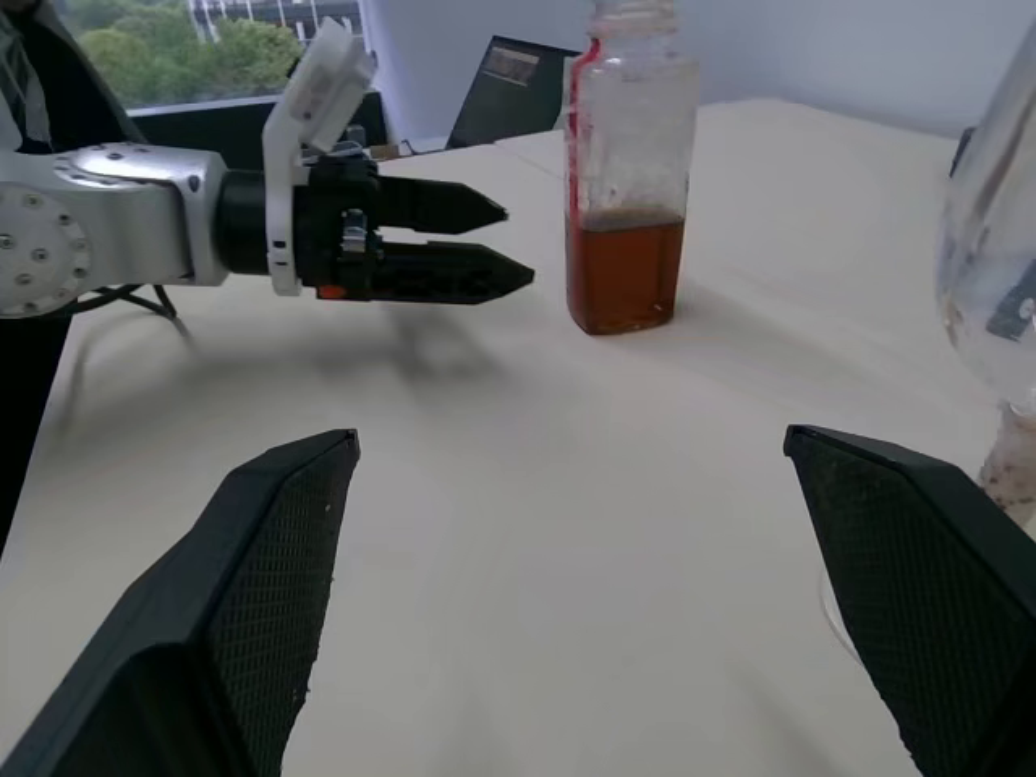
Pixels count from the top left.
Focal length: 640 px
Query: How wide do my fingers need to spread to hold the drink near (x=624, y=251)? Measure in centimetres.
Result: Around 6.3cm.
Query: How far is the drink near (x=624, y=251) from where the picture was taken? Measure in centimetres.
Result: Around 33.6cm.
